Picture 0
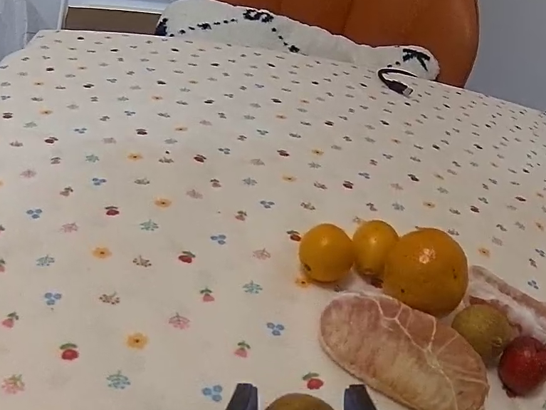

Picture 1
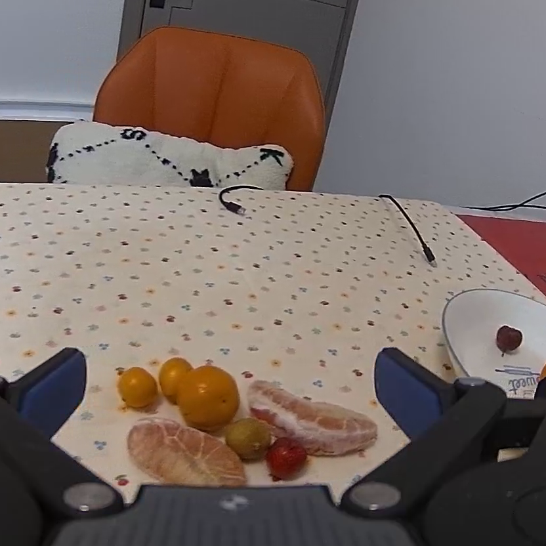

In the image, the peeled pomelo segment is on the left.
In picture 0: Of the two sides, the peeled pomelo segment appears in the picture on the right.
